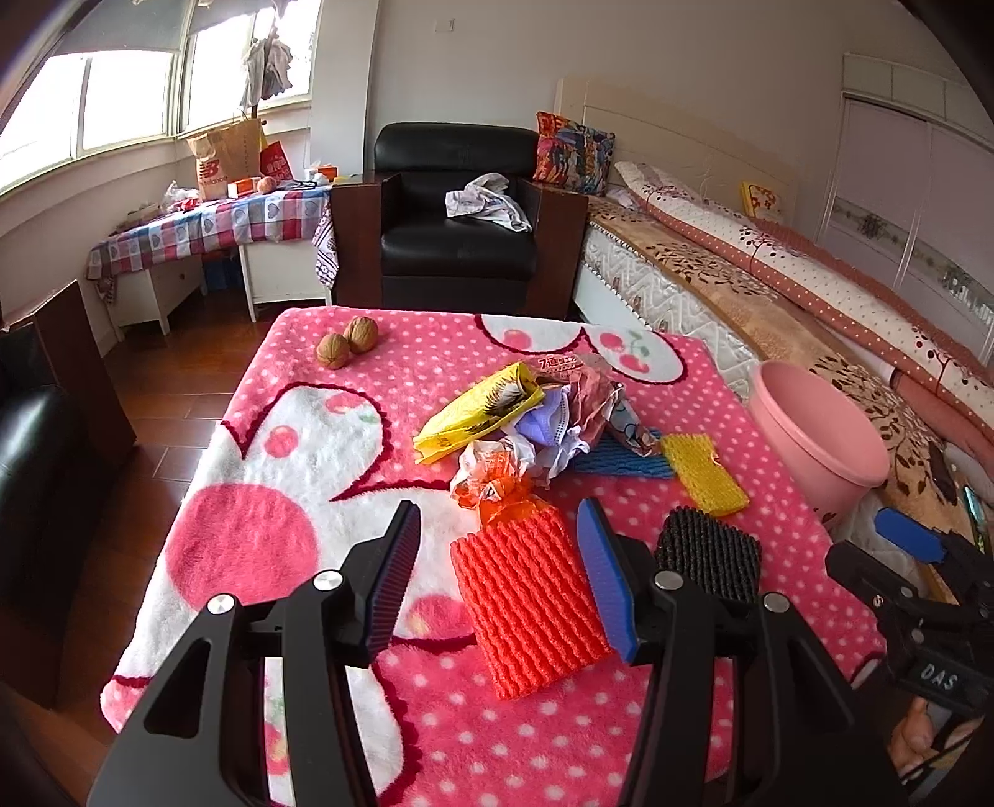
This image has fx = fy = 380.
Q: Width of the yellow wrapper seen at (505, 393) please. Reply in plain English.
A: The yellow wrapper seen at (505, 393) is roughly 3.1 centimetres across.
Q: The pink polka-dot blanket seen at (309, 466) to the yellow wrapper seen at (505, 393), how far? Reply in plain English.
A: Measured in 3D, the distance from the pink polka-dot blanket seen at (309, 466) to the yellow wrapper seen at (505, 393) is 15.1 centimetres.
